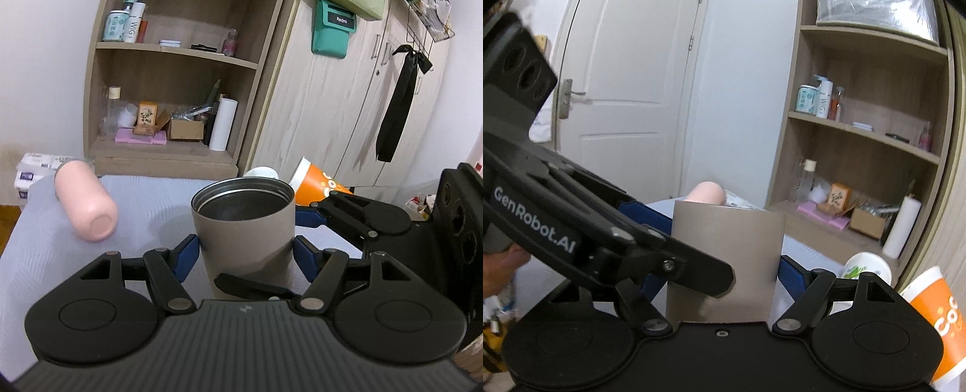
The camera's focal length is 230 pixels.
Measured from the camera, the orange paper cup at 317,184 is 14.4 inches away.
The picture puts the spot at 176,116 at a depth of 29.8 inches.
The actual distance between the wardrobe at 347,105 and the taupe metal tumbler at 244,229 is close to 29.0 inches.
